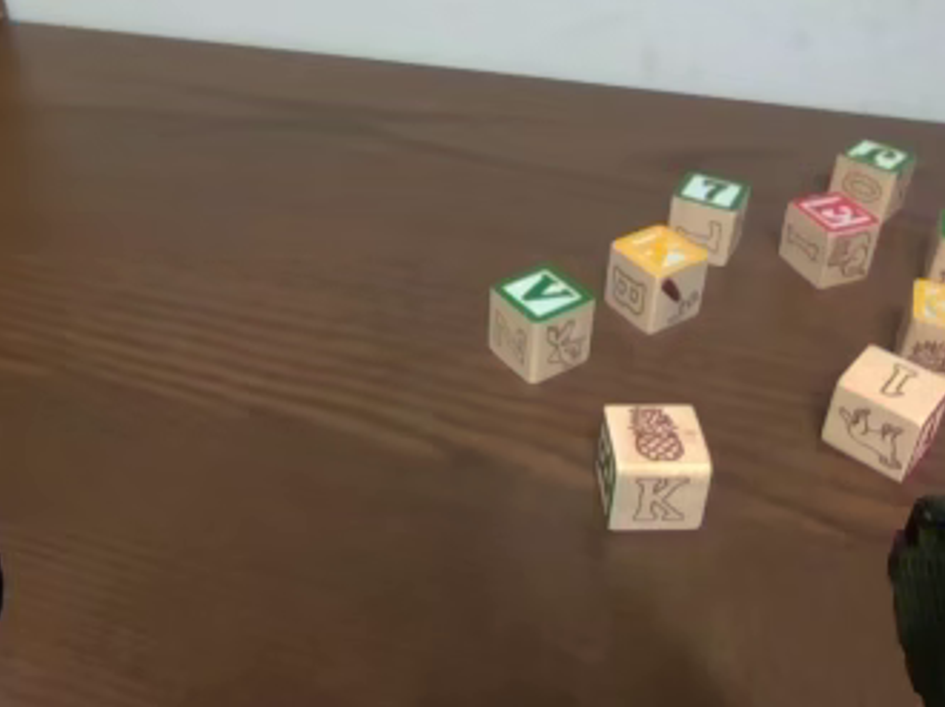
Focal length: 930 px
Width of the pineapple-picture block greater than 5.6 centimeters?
no

